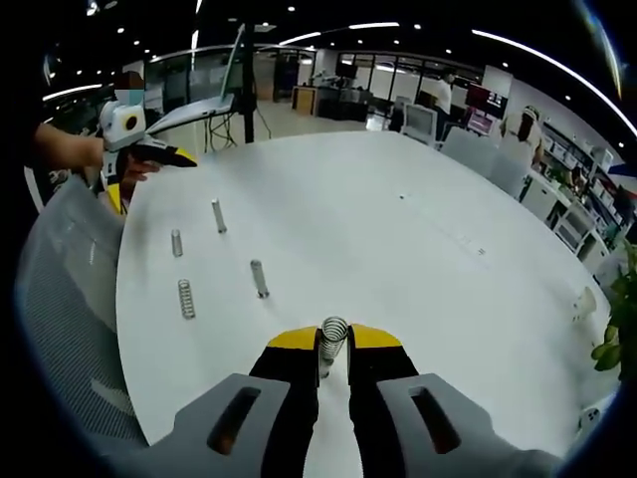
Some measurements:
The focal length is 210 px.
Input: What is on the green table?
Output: The table is white; small metal parts are on it.
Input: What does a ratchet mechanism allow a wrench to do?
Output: Turn a fastener in one direction without being repositioned.
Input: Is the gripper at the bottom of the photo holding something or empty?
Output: It is holding a metal spring between its yellow-tipped fingers.
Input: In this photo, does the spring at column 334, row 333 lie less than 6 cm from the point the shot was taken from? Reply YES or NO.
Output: NO
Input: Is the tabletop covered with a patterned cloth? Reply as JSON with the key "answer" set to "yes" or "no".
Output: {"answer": "no"}
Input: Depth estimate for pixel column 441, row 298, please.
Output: Looks like 26.4 cm.
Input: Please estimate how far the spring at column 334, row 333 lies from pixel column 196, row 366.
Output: That's roughly 16.8 cm.
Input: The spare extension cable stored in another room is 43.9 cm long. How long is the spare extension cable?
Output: The spare extension cable is 43.9 cm long.
